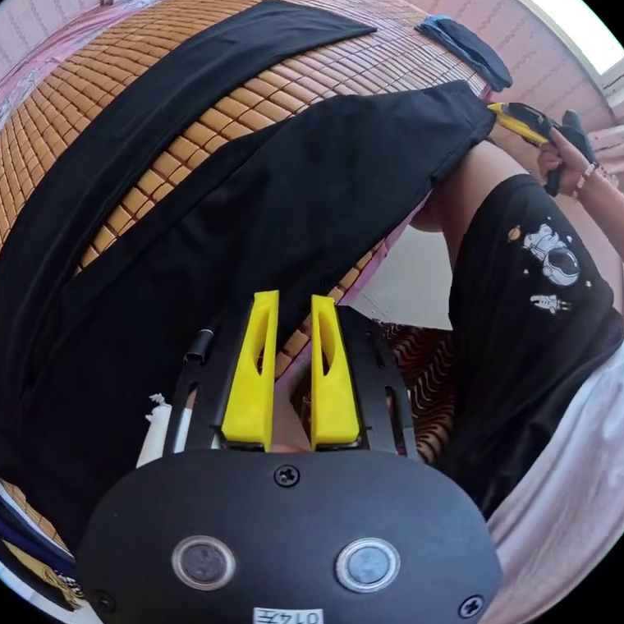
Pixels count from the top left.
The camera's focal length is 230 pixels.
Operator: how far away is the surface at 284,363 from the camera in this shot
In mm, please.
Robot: 206 mm
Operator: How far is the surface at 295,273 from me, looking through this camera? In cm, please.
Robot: 20.0 cm
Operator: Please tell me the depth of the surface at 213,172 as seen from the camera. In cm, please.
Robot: 18.5 cm
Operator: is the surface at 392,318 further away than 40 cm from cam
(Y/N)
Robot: Y
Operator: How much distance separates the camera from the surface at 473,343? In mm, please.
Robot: 233 mm
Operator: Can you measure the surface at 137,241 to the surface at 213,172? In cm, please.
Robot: 9.9 cm
